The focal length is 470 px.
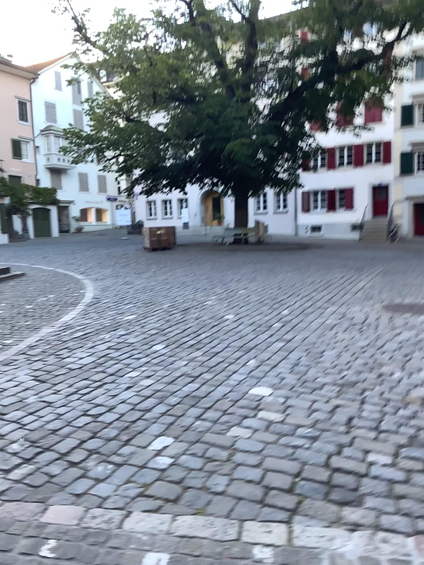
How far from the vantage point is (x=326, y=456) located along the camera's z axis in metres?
2.63

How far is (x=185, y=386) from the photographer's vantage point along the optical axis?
3.77 m

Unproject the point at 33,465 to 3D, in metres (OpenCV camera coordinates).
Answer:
(-1.00, 1.06, 2.63)

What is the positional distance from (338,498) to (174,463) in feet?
2.92

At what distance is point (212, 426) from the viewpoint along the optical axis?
306 cm

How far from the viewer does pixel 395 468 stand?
8.16 ft

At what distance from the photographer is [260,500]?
7.31 ft

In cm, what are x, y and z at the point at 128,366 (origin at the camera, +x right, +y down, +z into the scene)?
(-75, 82, 425)

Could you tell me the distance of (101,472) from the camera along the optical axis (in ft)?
8.33

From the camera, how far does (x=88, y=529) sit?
6.76ft

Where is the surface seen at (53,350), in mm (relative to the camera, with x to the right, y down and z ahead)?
(-1582, 747, 4691)

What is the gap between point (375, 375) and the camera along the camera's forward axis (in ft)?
12.5

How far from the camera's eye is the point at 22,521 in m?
2.13

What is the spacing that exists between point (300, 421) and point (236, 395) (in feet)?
2.08

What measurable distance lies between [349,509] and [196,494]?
721mm

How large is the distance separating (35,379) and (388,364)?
118 inches
